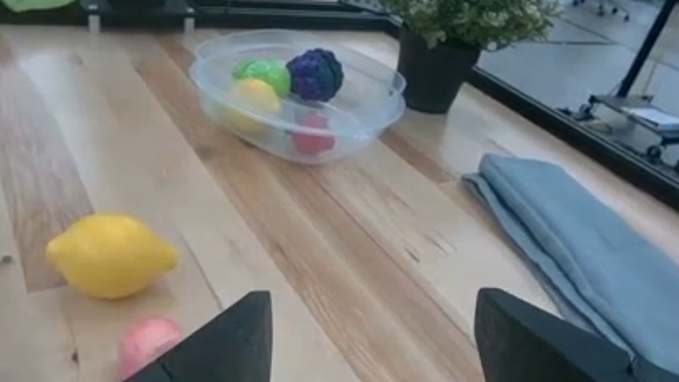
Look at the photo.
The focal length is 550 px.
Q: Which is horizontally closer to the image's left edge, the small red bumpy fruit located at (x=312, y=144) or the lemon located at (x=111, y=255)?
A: the lemon
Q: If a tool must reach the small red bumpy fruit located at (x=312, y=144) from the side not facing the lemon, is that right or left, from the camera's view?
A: right
